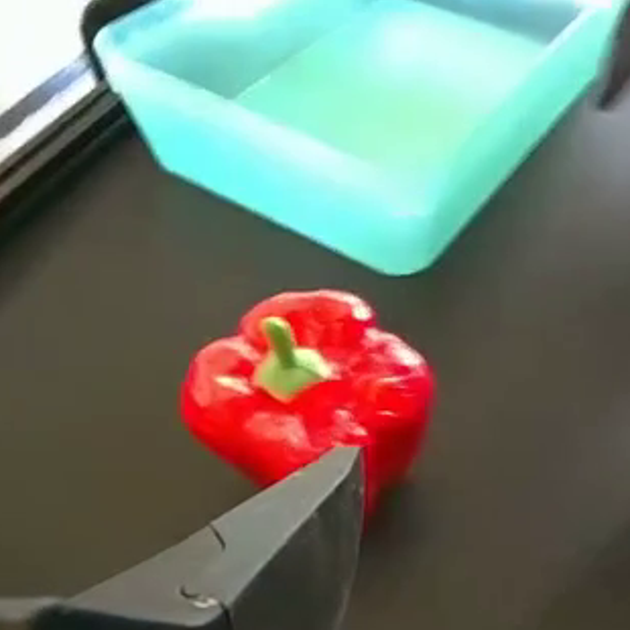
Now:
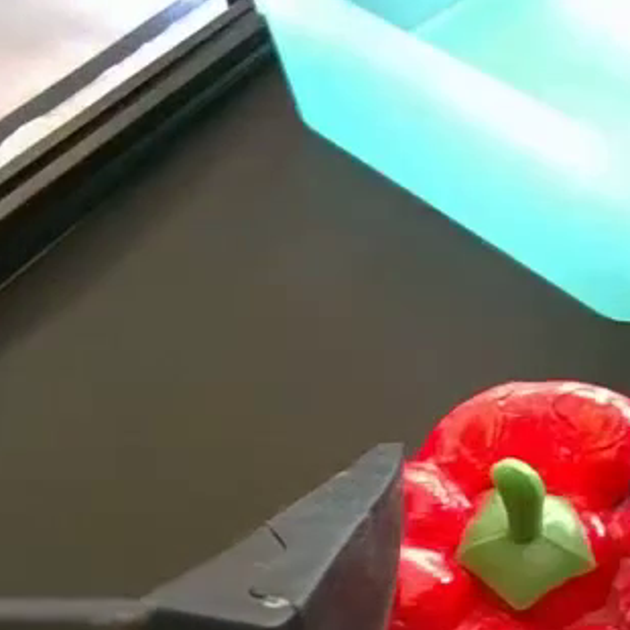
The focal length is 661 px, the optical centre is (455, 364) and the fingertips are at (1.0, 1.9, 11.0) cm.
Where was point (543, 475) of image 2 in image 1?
[299, 332]
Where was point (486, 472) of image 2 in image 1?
[265, 340]
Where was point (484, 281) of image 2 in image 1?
[299, 260]
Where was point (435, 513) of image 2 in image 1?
[240, 362]
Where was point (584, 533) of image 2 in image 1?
[324, 362]
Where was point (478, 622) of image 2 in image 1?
[261, 411]
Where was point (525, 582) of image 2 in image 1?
[287, 387]
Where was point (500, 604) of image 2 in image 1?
[276, 402]
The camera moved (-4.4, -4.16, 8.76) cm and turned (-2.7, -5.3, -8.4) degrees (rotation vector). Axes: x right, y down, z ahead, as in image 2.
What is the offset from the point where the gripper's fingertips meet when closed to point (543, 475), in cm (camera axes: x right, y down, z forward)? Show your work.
Match in image 1: (299, 332)
Lens distortion: small
Without the rotation = (299, 332) rotated by (2.7, 5.3, 8.4) degrees = (370, 284)
Parallax in y = 284 - 475 = -191 px
Pixels from centre = 284 - 364 = -80 px
Depth = (focal length * move down - pixels from centre * move ahead) / parallax = (661 * (-4.16) - (-80) * 8.76) / (-191) = (-2749.76 - (-700.8)) / (-191) = -2048.96 / (-191) = 10.7 cm
Right of the camera = (x - centre x) * depth / focal length = (543 - 455) * 10.7 / 661 = 1.4 cm
Down from the camera = (y - centre y) * depth / focal length = (475 - 364) * 10.7 / 661 = 1.8 cm
From the fingertips = (right, down, depth) - fingertips = (1.4, 1.8, 10.7) - (1.0, 1.9, 11.0) = (0.4, -0.1, -0.3) cm
Between the fingers? yes
